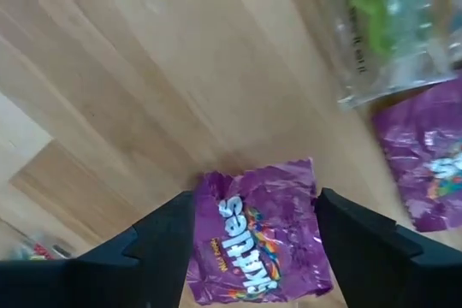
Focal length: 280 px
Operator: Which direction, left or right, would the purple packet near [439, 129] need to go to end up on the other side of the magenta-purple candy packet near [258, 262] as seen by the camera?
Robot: left
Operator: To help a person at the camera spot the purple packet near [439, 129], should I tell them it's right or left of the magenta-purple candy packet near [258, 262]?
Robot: right
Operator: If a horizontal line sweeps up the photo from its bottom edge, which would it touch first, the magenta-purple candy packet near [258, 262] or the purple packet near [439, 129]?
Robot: the magenta-purple candy packet
